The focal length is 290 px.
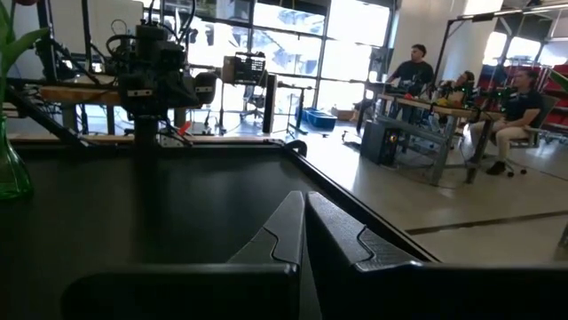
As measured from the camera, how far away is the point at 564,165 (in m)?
4.050

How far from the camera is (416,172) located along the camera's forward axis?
10.992 feet

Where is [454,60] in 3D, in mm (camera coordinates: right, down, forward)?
(2341, -1313, 3874)

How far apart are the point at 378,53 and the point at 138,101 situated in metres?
4.065

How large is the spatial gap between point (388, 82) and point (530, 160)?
244.8 centimetres

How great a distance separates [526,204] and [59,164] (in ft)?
12.071

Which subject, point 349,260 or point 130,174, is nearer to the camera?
point 349,260

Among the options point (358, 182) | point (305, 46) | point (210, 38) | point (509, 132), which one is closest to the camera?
point (358, 182)

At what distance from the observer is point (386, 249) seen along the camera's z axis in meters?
0.063

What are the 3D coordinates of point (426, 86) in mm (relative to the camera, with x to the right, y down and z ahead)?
(1834, -893, 3646)

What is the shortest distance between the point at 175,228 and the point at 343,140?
4121mm

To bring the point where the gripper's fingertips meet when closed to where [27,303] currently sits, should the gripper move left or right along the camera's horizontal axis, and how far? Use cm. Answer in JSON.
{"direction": "left", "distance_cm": 25.3}

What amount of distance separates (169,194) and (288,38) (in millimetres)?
4942

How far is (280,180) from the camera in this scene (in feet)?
2.092

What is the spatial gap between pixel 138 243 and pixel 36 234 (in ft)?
0.428

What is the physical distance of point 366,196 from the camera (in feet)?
8.672

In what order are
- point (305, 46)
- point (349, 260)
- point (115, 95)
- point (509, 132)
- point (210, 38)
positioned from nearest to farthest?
point (349, 260), point (115, 95), point (509, 132), point (210, 38), point (305, 46)

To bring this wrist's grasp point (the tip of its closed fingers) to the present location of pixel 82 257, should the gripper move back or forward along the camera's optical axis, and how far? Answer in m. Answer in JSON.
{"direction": "forward", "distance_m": 0.231}

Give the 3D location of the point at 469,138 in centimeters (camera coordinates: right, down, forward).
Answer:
(211.4, -21.2, 323.5)

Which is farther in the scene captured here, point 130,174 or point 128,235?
point 130,174

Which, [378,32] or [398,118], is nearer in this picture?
[398,118]

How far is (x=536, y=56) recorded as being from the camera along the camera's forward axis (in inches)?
160.67

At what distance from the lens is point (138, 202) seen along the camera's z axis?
0.478 m

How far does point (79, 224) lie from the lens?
0.400m

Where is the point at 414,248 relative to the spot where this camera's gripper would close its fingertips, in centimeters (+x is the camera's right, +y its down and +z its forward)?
(18.2, 11.4, 30.7)

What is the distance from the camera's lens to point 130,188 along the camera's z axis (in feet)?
1.712

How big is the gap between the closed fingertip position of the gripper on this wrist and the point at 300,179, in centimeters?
55.4
